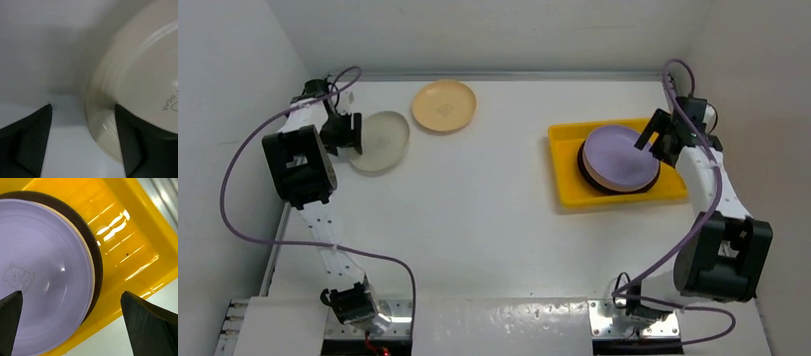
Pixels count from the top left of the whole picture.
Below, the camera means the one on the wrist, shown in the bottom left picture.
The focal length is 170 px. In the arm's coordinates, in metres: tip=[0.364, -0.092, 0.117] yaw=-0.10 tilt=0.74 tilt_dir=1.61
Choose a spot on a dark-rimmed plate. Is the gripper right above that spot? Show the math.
Dark-rimmed plate: at (93, 250)
Spot straight below the gripper: (78, 281)
Error right in the picture ≈ 0.019 m
Error up in the picture ≈ 0.038 m
Picture right, in the arm's axes = (cos(yaw), sin(yaw)) = (cos(-0.10), sin(-0.10)) = (0.995, -0.100)
Picture up, in the arm's axes = (-sin(yaw), cos(yaw)) = (0.100, 0.995)
Move = error right * picture right + error up * picture up = 0.019 * (0.995, -0.100) + 0.038 * (0.100, 0.995) = (0.023, 0.036) m
Goal = tip + move = (0.364, -0.092) + (0.023, 0.036) = (0.387, -0.056) m
Length of the move = sqrt(0.023^2 + 0.036^2) = 0.043 m
Lined up (within 0.02 m)? 0.043 >= 0.02, so no
